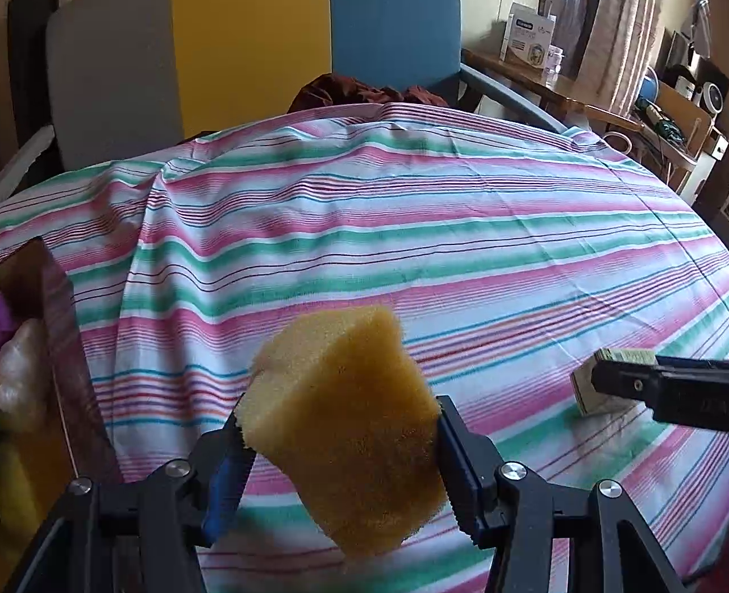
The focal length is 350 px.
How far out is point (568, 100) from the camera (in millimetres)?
713

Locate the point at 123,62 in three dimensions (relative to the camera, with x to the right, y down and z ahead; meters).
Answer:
(-0.569, -0.578, 0.544)

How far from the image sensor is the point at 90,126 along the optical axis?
1.990ft

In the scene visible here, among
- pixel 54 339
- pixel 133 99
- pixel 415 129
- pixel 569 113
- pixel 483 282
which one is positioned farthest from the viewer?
pixel 569 113

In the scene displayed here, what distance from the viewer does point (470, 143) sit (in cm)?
40.3

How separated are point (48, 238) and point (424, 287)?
1.228ft

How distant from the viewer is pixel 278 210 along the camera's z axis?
270 millimetres

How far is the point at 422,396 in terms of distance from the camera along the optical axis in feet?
0.324

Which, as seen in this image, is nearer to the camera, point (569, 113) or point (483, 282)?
point (483, 282)

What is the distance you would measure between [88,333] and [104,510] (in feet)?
0.619

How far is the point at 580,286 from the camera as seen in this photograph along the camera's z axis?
10.47 inches

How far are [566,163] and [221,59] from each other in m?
0.760

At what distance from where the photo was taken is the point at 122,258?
227 mm

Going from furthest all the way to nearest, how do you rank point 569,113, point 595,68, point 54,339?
1. point 595,68
2. point 569,113
3. point 54,339

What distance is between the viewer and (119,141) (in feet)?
2.183

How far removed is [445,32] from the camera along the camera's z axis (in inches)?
28.93

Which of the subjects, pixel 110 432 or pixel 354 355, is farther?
pixel 110 432

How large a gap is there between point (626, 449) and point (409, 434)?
0.190 metres

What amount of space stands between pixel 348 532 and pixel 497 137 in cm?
49.5

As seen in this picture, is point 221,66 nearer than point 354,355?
No

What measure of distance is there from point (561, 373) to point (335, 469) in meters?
0.185

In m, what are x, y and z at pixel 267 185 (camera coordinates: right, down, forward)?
(-0.089, -0.104, 0.303)

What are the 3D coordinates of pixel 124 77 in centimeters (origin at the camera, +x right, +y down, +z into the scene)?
(-56.9, -54.4, 56.9)
